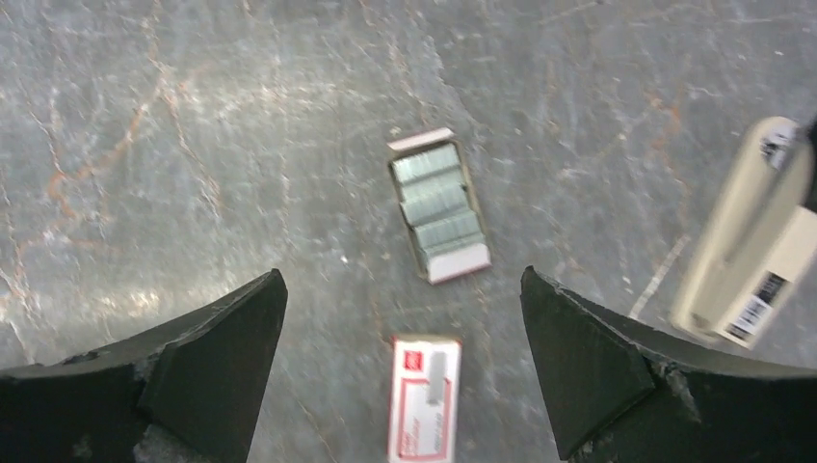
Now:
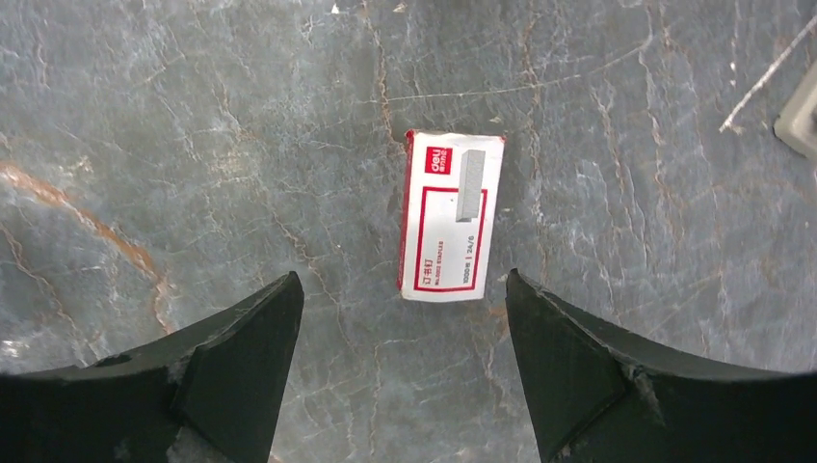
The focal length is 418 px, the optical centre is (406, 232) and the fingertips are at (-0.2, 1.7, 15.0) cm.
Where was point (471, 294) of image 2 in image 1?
[443, 461]
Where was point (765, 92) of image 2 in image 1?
[656, 296]
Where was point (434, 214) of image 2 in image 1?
[411, 399]
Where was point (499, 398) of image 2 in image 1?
out of view
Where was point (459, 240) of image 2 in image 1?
[430, 418]
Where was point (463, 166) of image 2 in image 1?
[431, 363]
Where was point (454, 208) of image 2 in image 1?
[425, 394]
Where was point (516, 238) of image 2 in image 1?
[478, 411]
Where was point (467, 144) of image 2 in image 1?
[433, 347]
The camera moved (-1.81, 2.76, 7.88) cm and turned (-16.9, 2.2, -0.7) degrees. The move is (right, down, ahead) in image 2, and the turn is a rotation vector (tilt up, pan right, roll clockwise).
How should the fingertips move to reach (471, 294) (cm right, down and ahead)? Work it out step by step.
In image 1: (443, 461)
Lens distortion: small
Corrected for the turn = (443, 461) rotated by (16.9, -2.2, 0.7) degrees = (422, 319)
Shift in x = 422 - 471 = -49 px
Pixels from centre = 422 - 406 = 16 px
Depth = (focal length * move right - pixels from centre * move ahead) / shift = (418 * (-1.81) - 16 * 7.88) / (-49) = (-756.58 - 126.08) / (-49) = -882.66 / (-49) = 18.0 cm
Right of the camera = (x - centre x) * depth / focal length = (471 - 406) * 18.0 / 418 = 2.8 cm
Down from the camera = (y - centre y) * depth / focal length = (294 - 232) * 18.0 / 418 = 2.7 cm
Offset = (right, down, depth) - fingertips = (2.8, 2.7, 18.0) - (-0.2, 1.7, 15.0) = (3.0, 1.0, 3.0) cm
Would closing now pinch that exact spot? no
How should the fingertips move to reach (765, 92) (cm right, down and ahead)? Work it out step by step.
In image 1: (656, 296)
Lens distortion: small
Corrected for the turn = (656, 296) rotated by (16.9, -2.2, 0.7) degrees = (634, 175)
Shift in x = 634 - 765 = -131 px
Pixels from centre = 634 - 406 = 228 px
Depth = (focal length * move right - pixels from centre * move ahead) / shift = (418 * (-1.81) - 228 * 7.88) / (-131) = (-756.58 - 1796.64) / (-131) = -2553.22 / (-131) = 19.5 cm
Right of the camera ~ 16.9 cm
Down from the camera ~ -6.6 cm
Offset = (right, down, depth) - fingertips = (16.9, -6.6, 19.5) - (-0.2, 1.7, 15.0) = (17.1, -8.3, 4.5) cm
Would closing now pinch that exact spot? no
